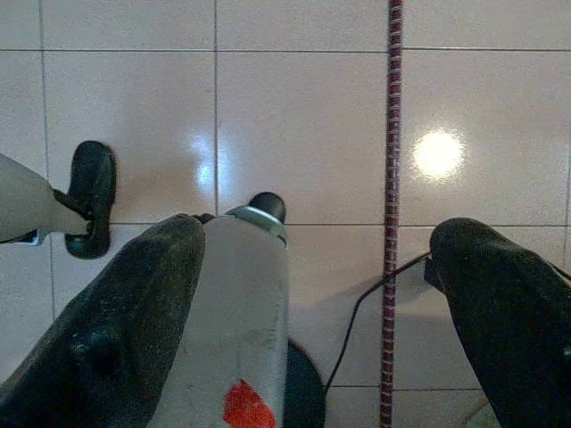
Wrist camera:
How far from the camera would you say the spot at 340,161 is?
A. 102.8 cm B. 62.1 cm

B

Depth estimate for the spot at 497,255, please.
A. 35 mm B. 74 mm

B

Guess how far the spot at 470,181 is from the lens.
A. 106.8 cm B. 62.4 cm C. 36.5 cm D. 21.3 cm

B

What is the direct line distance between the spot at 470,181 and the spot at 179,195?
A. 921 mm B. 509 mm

B

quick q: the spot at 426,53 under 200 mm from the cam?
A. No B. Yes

A

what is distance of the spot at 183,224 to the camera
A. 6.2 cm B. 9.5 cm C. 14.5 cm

B

